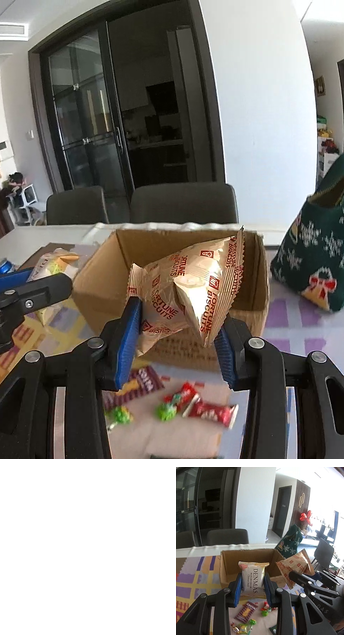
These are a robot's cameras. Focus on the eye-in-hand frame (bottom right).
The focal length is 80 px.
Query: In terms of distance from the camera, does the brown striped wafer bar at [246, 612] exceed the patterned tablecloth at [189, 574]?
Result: No.
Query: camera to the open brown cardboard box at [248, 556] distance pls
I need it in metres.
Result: Somewhere near 0.325 m.
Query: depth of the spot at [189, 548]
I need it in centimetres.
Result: 48.0 cm or so.
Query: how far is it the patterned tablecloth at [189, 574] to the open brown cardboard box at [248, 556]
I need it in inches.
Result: roughly 14.0 in
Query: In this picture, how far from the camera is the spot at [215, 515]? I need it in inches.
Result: Estimated at 99.8 in.
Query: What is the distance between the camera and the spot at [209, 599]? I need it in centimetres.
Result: Roughly 5.9 cm.
